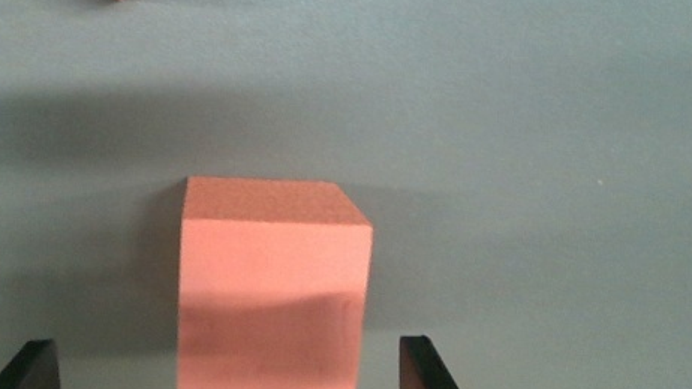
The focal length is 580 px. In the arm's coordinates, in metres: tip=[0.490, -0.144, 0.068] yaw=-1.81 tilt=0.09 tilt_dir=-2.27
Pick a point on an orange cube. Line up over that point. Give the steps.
Orange cube: pixel (274, 292)
Where the gripper would land: (228, 319)
Offset right in the picture ≈ 0.014 m
Offset up in the picture ≈ 0.009 m
Picture right, in the arm's axes = (cos(yaw), sin(yaw)) = (cos(-1.81), sin(-1.81)) = (-0.237, -0.972)
Picture up, in the arm's axes = (-sin(yaw), cos(yaw)) = (0.972, -0.237)
Move = offset right * picture right + offset up * picture up = 0.014 * (-0.237, -0.972) + 0.009 * (0.972, -0.237) = (0.005, -0.016) m
Goal = tip + move = (0.490, -0.144) + (0.005, -0.016) = (0.495, -0.160) m
Length of the move = sqrt(0.005^2 + (-0.016)^2) = 0.017 m
Already lined up (within 0.02 m)? 0.017 < 0.02, so yes
